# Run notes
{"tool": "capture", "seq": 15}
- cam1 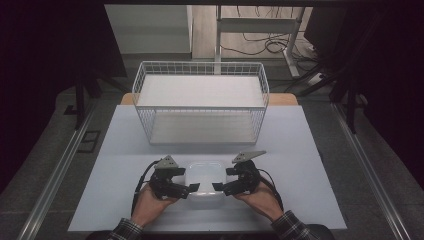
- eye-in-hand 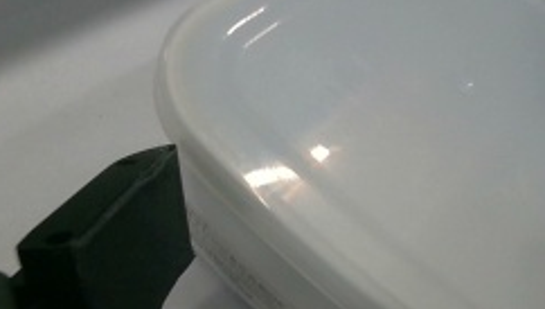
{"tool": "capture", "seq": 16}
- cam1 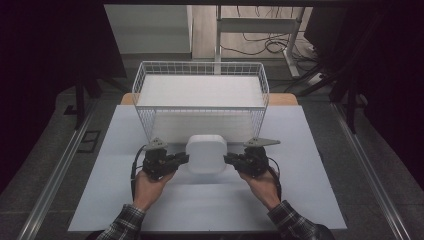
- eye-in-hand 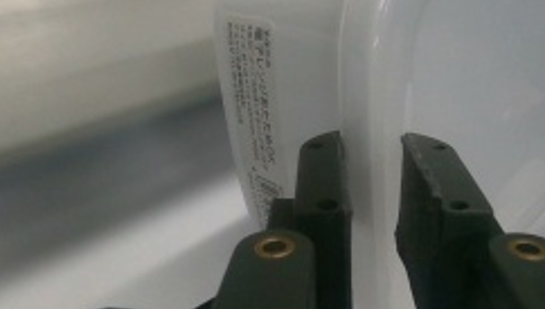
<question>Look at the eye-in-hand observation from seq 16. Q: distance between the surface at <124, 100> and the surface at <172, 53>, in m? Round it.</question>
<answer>0.04 meters</answer>
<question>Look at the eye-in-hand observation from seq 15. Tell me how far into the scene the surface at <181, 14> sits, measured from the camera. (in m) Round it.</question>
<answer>0.21 meters</answer>
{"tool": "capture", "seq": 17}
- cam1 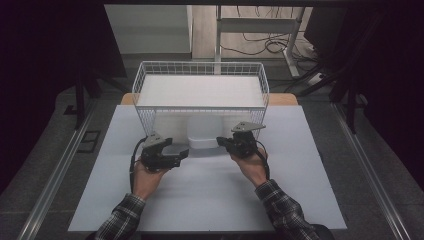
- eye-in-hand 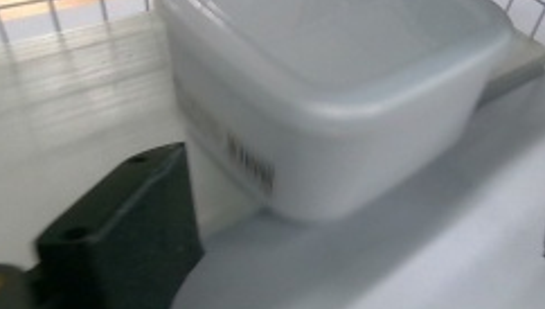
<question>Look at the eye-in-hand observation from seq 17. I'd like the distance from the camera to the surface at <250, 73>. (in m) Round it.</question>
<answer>0.16 meters</answer>
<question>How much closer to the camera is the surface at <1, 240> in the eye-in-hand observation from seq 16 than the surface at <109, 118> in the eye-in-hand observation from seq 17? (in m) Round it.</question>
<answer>0.05 meters</answer>
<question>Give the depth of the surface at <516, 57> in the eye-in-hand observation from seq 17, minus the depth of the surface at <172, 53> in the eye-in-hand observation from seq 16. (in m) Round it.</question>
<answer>0.06 meters</answer>
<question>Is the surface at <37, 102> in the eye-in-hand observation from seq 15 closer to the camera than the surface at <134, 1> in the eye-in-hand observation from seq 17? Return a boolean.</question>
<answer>true</answer>
